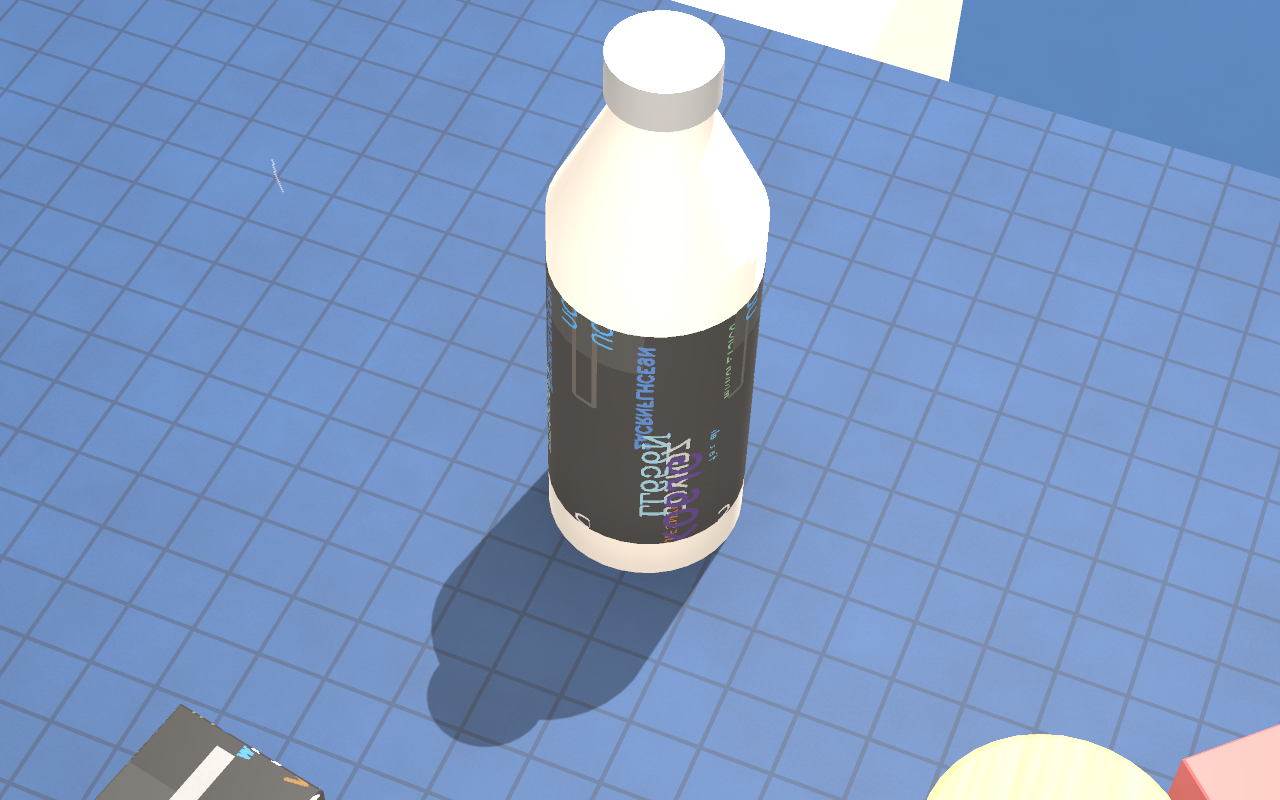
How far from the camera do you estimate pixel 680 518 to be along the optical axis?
26.19 inches

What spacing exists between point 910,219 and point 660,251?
0.218 metres

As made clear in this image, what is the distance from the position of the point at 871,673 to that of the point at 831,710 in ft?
0.058

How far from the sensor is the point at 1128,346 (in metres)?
0.745

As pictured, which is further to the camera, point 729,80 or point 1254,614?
point 729,80

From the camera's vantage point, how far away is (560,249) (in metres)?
0.594

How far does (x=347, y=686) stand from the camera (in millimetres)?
657

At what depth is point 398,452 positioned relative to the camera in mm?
711

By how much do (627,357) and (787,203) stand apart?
19.1 centimetres

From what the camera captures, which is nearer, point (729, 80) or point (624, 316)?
point (624, 316)

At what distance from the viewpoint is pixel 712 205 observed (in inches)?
22.82

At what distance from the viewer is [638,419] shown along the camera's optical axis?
0.627m

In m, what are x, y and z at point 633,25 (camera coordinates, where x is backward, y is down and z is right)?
(-0.567, -0.093, -0.002)

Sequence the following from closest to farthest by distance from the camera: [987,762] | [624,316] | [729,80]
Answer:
1. [987,762]
2. [624,316]
3. [729,80]

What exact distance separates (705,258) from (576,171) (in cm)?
4.0

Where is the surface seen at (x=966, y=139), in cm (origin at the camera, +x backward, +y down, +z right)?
(-80.3, -9.2, 11.5)

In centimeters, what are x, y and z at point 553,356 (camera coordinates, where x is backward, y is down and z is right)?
(-63.5, -1.2, -2.4)

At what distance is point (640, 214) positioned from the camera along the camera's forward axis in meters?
0.577

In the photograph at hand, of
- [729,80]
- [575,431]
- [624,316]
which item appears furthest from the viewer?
[729,80]

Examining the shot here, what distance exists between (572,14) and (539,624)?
0.267 meters

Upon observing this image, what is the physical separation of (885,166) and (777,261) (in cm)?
6.0

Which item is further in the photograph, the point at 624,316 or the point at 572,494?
the point at 572,494

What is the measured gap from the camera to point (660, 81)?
0.554 meters
